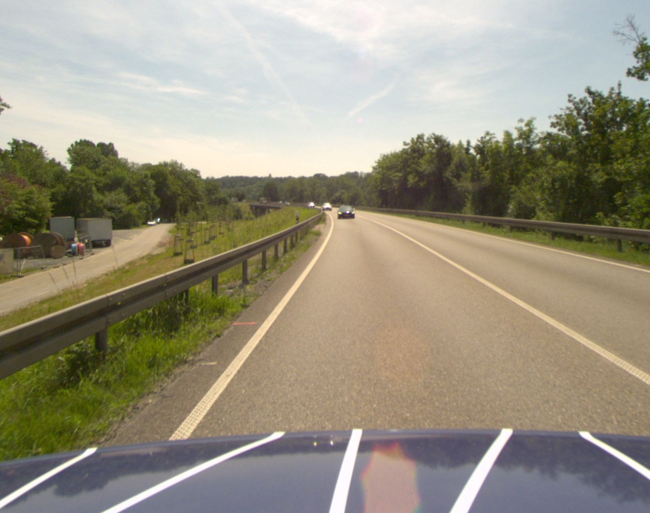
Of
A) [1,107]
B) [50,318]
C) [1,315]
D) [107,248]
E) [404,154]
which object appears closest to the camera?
[50,318]

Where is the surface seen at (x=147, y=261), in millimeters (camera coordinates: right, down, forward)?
(-15033, 225, 39971)

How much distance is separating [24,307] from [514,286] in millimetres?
22284

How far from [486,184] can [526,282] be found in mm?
24339

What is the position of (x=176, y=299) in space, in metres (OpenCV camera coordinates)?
(-1.78, 0.50, 5.72)

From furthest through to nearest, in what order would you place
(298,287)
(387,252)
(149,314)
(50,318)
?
(50,318), (387,252), (298,287), (149,314)

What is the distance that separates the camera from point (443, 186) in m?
44.2

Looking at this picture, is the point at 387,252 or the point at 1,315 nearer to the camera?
the point at 387,252

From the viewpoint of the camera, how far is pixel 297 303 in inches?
307

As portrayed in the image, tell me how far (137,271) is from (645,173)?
29.7m

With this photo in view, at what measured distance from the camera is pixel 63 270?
3425cm

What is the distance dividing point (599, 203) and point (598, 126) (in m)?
3.98

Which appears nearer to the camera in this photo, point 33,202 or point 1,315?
point 1,315

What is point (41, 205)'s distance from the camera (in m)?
54.2

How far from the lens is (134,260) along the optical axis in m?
39.3

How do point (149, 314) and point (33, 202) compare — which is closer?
point (149, 314)

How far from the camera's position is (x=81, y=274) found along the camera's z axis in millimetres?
32080

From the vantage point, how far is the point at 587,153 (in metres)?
20.3

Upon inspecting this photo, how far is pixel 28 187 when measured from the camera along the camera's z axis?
53893mm

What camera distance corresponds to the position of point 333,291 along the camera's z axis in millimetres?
8665

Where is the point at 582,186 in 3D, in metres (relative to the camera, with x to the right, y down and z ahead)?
(12.25, -3.29, 19.69)

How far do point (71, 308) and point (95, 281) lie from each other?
357 inches

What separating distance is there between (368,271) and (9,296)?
22.2m
